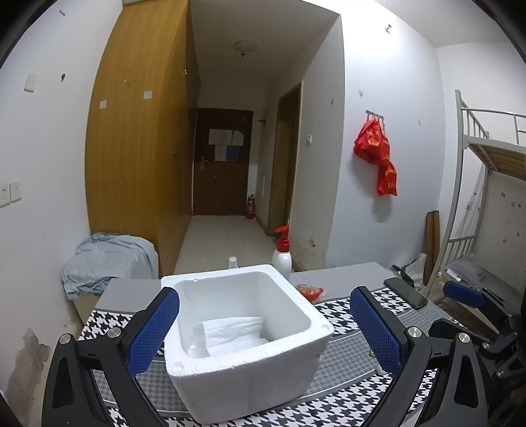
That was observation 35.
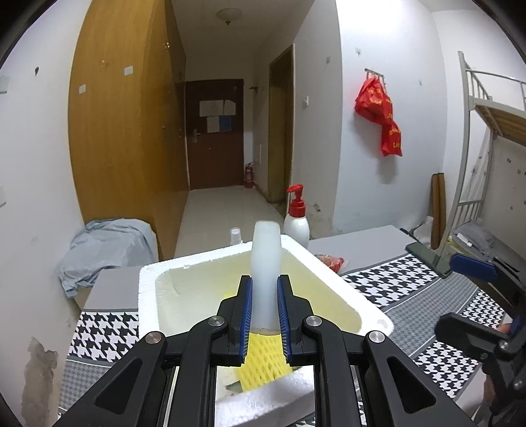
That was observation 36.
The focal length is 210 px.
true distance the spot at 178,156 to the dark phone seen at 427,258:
2.76 m
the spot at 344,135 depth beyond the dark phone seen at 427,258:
0.83 m
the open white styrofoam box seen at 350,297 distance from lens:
0.15 m
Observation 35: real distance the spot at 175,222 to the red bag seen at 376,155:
2.00 m
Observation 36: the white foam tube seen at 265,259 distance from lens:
0.13 m
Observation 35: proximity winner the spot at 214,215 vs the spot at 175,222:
the spot at 175,222
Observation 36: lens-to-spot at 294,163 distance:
2.07 m
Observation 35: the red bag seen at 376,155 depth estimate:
1.32 m
